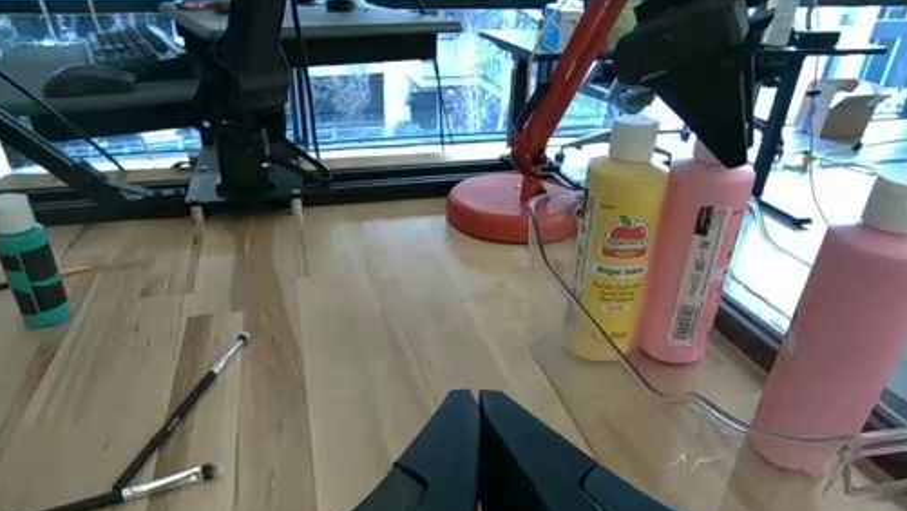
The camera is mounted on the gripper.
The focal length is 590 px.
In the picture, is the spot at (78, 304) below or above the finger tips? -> above
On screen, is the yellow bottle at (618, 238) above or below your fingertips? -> above
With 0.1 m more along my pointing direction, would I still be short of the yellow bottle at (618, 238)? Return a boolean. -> true
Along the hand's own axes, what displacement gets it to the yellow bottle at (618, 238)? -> right 0.109 m, down 0.031 m, forward 0.267 m
